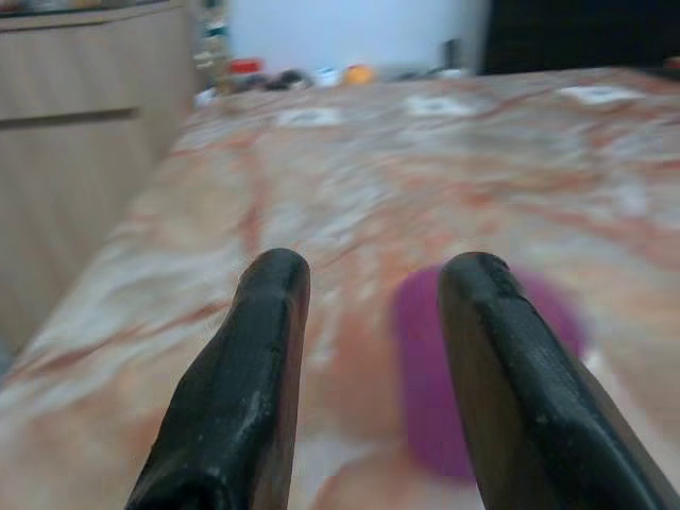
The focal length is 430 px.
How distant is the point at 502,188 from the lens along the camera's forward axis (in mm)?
445

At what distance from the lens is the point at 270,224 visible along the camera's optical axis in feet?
1.33

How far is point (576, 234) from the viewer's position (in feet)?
1.20

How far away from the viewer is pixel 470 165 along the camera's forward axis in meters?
0.50

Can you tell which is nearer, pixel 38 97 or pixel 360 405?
pixel 360 405

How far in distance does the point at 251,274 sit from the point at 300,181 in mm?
406

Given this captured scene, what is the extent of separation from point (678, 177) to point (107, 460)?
1.842 feet

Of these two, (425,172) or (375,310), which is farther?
(425,172)

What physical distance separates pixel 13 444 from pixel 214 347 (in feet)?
0.78

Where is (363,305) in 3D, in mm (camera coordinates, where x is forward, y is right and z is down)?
(300, 14, 36)

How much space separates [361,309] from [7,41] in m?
0.92

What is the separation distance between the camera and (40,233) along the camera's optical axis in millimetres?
968

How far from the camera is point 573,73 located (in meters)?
0.90

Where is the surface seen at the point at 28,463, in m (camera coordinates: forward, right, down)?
(0.213, -0.160, 0.107)

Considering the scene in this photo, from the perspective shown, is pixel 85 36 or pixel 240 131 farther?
pixel 85 36

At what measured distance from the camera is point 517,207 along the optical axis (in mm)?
408

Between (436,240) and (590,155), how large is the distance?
0.28 metres

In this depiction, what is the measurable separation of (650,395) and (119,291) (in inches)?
14.12

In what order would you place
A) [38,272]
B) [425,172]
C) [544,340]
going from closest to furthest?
[544,340] < [425,172] < [38,272]

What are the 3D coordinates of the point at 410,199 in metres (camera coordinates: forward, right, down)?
(0.434, 0.068, -0.056)

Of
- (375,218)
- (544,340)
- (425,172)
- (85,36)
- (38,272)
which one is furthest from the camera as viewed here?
(38,272)

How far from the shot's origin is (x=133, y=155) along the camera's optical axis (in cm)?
89.3

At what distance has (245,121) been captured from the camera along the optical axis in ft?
2.33
